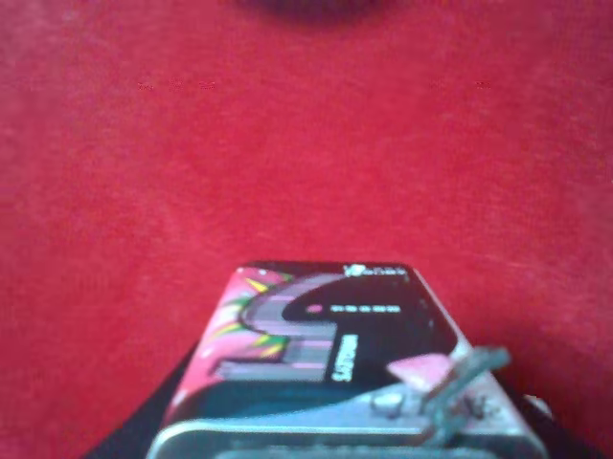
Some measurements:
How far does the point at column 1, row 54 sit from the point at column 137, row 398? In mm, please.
My estimate is 177 mm.
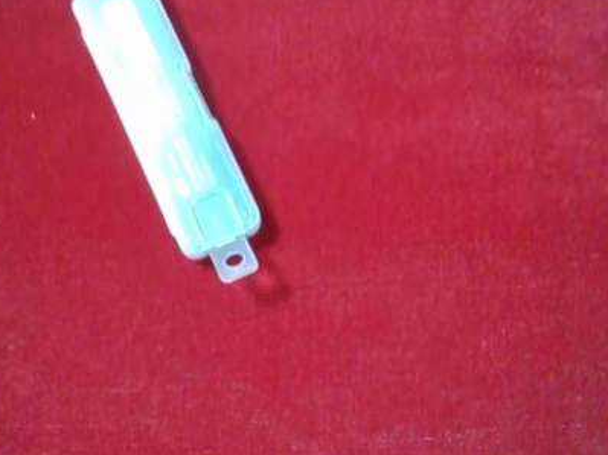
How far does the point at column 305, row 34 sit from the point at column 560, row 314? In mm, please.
My estimate is 162 mm.
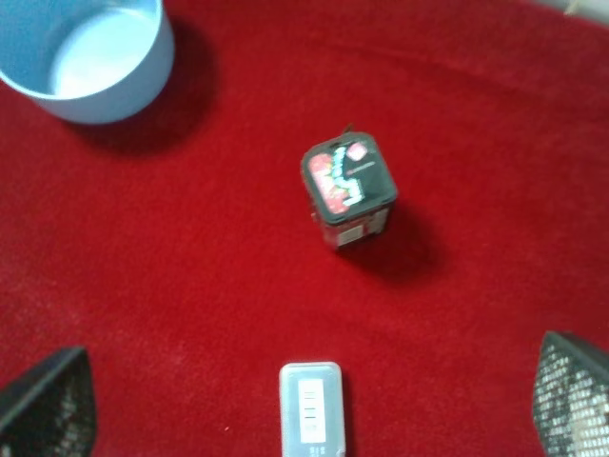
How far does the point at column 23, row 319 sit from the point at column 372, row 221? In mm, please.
My estimate is 229 mm.
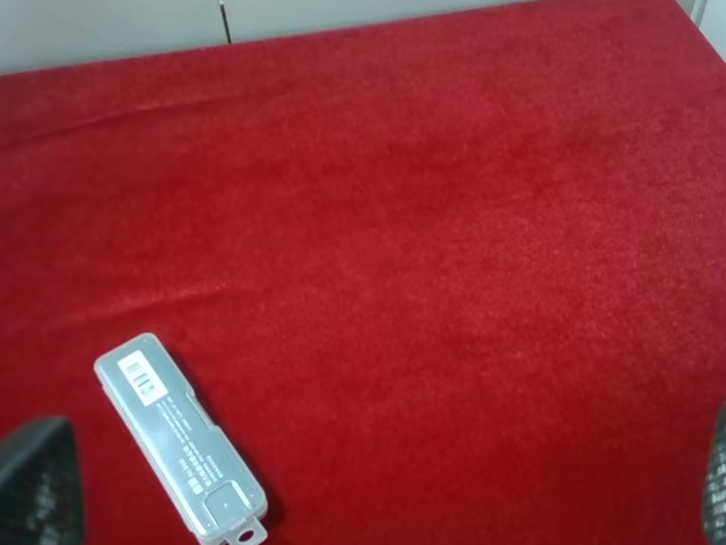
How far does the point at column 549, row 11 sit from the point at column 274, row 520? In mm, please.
My estimate is 464 mm.
